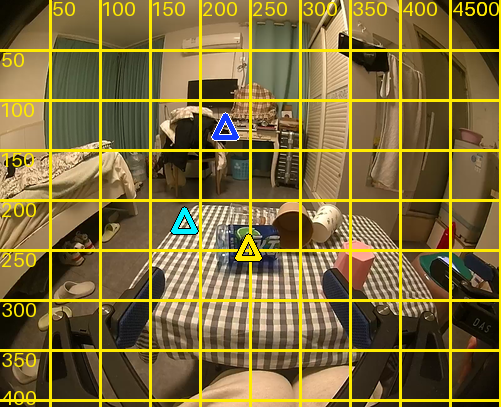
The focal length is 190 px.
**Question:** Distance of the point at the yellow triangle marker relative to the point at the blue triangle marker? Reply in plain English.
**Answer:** It's about 7.3ft.

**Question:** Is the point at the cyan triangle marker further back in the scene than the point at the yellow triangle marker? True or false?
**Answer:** True

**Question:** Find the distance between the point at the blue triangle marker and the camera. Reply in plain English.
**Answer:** Maybe 7.2ft.

